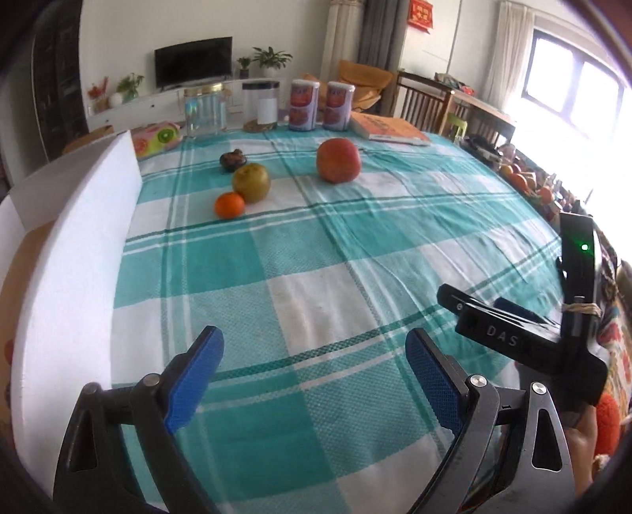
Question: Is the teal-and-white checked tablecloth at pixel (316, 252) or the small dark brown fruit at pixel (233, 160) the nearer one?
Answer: the teal-and-white checked tablecloth

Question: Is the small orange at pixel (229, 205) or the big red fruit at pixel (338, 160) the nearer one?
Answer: the small orange

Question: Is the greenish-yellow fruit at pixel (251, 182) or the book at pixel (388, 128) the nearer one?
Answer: the greenish-yellow fruit

